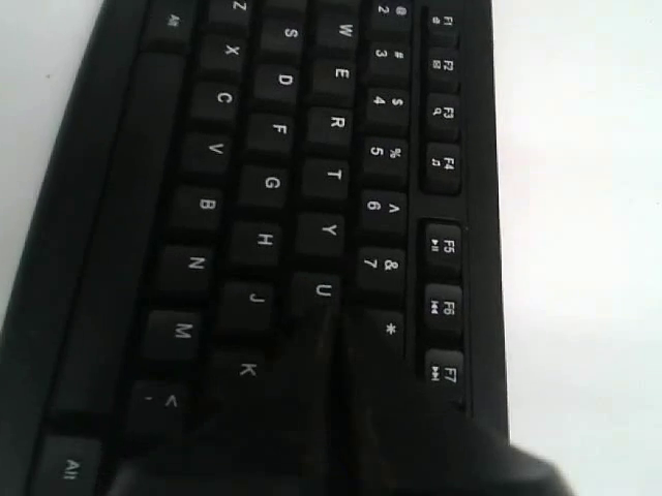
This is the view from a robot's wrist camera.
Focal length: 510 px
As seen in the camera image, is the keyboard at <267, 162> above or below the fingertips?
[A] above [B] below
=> A
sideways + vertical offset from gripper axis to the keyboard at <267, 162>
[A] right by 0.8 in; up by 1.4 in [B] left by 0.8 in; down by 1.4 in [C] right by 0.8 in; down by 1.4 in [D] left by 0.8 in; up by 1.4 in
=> D
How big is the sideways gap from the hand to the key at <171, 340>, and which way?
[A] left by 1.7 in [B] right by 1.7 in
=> A
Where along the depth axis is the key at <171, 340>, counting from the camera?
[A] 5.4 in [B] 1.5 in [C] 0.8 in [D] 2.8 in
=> A
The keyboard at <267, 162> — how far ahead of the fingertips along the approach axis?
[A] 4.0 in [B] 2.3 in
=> B
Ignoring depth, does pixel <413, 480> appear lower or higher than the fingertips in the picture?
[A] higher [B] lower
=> B
